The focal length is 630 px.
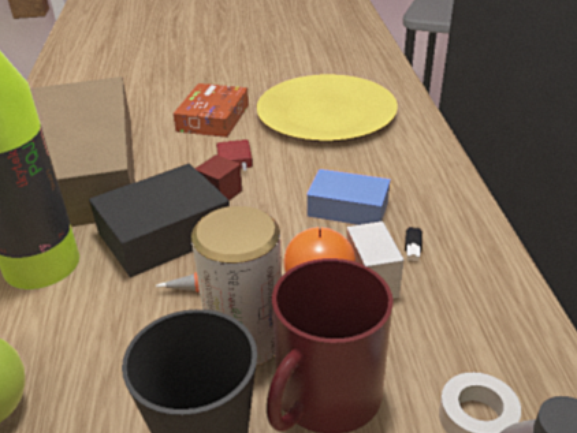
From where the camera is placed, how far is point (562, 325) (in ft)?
1.801

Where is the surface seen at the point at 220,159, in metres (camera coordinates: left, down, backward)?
(0.076, -0.064, -0.709)

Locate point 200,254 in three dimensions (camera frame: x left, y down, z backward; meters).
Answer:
(0.064, 0.028, -0.454)

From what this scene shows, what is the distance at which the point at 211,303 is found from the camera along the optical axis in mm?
479

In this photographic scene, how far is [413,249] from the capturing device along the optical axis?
616 mm

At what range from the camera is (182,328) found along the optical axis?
433 millimetres

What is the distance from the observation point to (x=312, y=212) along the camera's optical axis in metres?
0.675

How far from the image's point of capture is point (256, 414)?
1.577 ft

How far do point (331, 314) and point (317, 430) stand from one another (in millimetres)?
90

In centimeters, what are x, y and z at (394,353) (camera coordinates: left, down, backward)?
(-8.8, 11.4, -52.8)

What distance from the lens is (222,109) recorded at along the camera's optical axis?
821 millimetres

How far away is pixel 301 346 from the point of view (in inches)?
16.39

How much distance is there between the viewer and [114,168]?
65.0 cm
